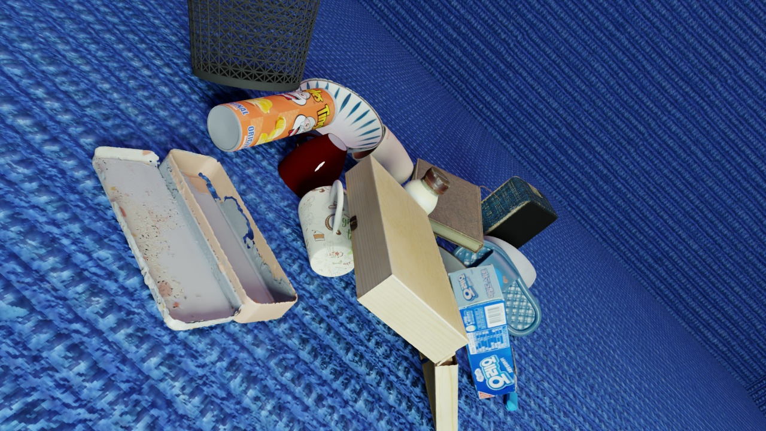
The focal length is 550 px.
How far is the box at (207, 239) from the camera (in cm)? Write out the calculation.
Opposite edges: (95, 150), (296, 300)
Actual size parallel to the image plane ~ 25.3 cm
Apparent size = sqrt((296 - 95)**2 + (300 - 150)**2) = 251 px
Distance = focal length * actual size / apparent size = 550 * 25.3 / 251 = 55.4 cm
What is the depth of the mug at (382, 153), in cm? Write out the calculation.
Opposite edges: (352, 153), (413, 167)
Actual size parallel to the image plane ~ 12.1 cm
Apparent size = sqrt((413 - 352)**2 + (167 - 153)**2) = 63 px
Distance = focal length * actual size / apparent size = 550 * 12.1 / 63 = 105.6 cm
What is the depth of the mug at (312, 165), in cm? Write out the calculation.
Opposite edges: (287, 185), (343, 143)
Actual size parallel to the image plane ~ 10.7 cm
Apparent size = sqrt((343 - 287)**2 + (185 - 143)**2) = 70 px
Distance = focal length * actual size / apparent size = 550 * 10.7 / 70 = 84.1 cm
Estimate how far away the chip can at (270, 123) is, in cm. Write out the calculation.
Opposite edges: (207, 130), (335, 107)
Actual size parallel to the image plane ~ 19.0 cm
Apparent size = sqrt((335 - 207)**2 + (130 - 107)**2) = 130 px
Distance = focal length * actual size / apparent size = 550 * 19.0 / 130 = 80.4 cm
